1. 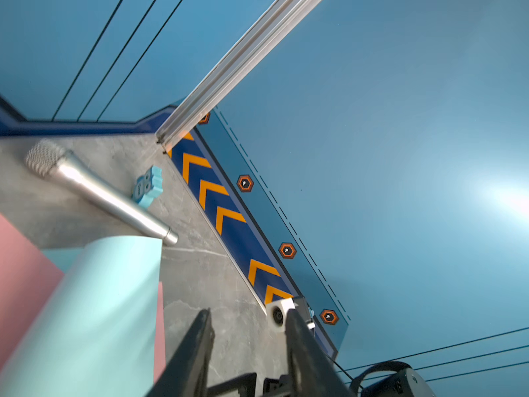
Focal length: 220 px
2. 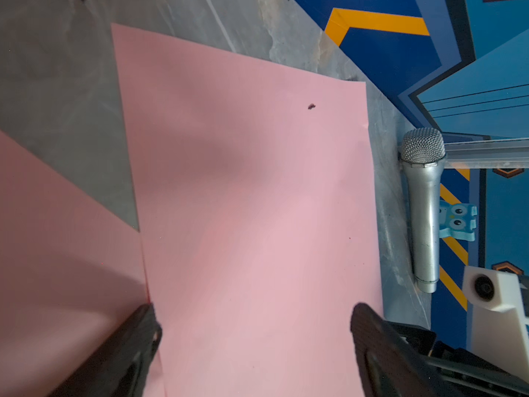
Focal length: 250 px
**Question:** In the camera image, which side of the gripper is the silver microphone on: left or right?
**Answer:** Right.

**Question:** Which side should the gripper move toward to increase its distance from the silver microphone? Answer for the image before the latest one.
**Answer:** Right.

